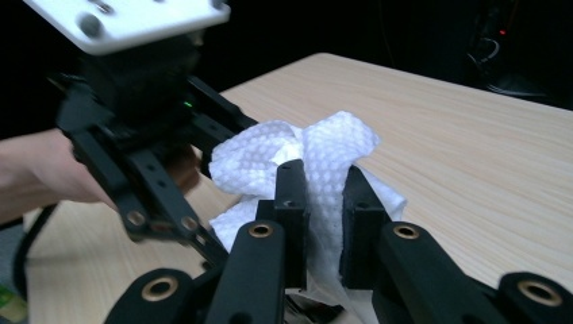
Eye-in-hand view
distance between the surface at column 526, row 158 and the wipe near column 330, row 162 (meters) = 0.34
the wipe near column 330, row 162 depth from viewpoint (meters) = 0.09
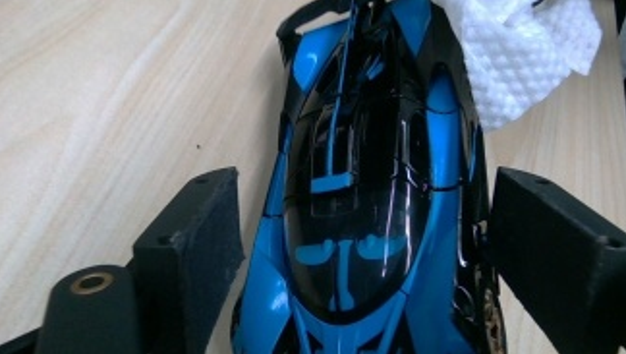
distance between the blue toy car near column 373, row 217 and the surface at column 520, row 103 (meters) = 0.05
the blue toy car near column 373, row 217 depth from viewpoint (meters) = 0.09
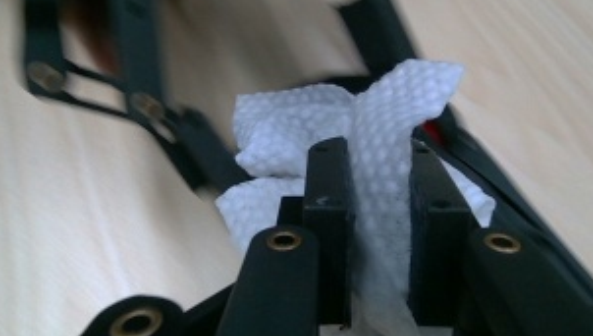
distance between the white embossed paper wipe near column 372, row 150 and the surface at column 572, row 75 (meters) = 0.16
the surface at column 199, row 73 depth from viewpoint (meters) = 0.18
